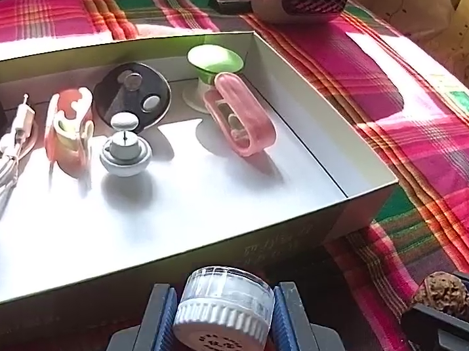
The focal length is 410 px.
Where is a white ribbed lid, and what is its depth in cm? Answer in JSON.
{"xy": [222, 321], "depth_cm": 10.2}
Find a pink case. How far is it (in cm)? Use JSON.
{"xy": [245, 122], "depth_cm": 21.2}
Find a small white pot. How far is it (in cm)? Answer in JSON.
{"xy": [126, 154], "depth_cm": 18.9}
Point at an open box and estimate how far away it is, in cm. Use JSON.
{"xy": [353, 199], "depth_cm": 17.1}
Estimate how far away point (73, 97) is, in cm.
20.6
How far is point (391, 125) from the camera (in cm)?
28.8
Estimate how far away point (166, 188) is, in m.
0.200
